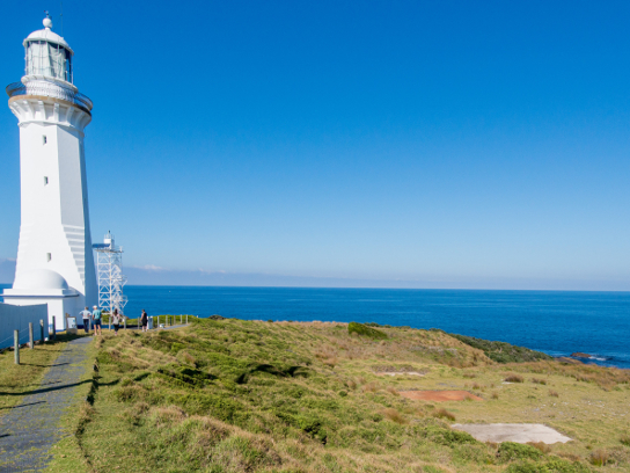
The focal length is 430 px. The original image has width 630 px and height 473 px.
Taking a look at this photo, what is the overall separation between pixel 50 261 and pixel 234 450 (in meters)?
22.5

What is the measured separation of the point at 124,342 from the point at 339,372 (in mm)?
10859

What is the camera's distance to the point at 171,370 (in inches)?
542

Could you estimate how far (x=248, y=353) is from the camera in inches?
838

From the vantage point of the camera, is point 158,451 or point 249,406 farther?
point 249,406

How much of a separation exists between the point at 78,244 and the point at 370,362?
63.0 ft

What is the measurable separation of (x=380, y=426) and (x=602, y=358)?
44760mm

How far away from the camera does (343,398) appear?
15886 mm

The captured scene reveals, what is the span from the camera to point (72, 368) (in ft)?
42.8

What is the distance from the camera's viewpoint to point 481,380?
2340cm

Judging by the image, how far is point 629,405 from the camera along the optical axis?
1922 cm

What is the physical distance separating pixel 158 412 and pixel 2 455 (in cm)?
279

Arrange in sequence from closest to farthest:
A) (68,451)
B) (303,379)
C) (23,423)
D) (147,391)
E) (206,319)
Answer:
(68,451) → (23,423) → (147,391) → (303,379) → (206,319)

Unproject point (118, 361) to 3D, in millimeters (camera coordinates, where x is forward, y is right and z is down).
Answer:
(14265, -6539, 4169)

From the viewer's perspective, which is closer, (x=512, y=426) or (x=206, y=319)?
(x=512, y=426)

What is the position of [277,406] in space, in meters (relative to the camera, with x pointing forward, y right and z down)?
(13.31, -1.17, 5.28)

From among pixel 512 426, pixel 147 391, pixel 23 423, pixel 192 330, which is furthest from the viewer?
pixel 192 330

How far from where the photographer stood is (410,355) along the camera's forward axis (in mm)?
33832

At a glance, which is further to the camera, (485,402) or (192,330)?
(192,330)

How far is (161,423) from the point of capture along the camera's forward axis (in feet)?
26.1

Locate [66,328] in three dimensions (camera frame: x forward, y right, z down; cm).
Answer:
(2394, -1389, 519)

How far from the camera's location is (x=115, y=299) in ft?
105

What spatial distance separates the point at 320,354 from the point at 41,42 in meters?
25.2
